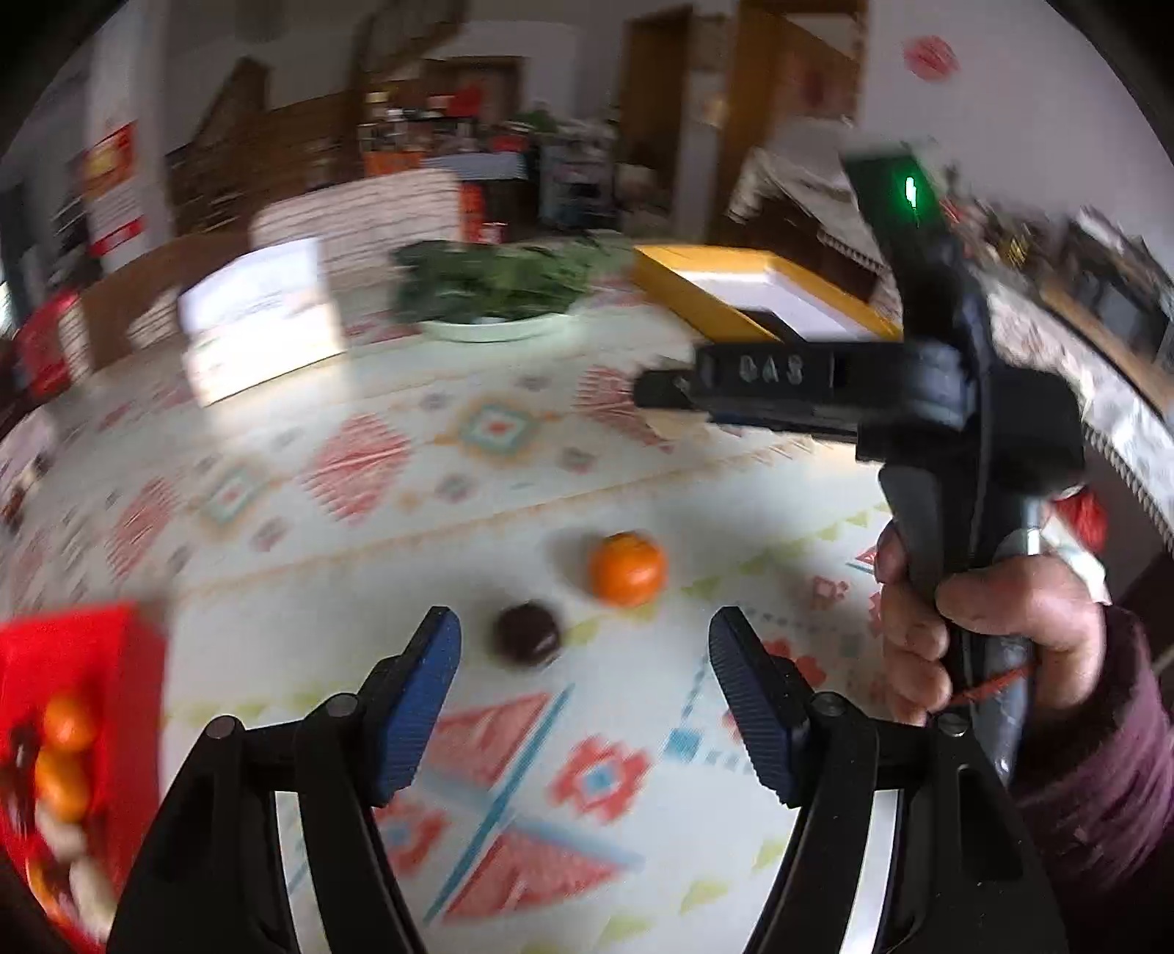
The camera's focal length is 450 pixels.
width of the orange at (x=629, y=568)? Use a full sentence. The orange at (x=629, y=568) has a width of 32 millimeters.
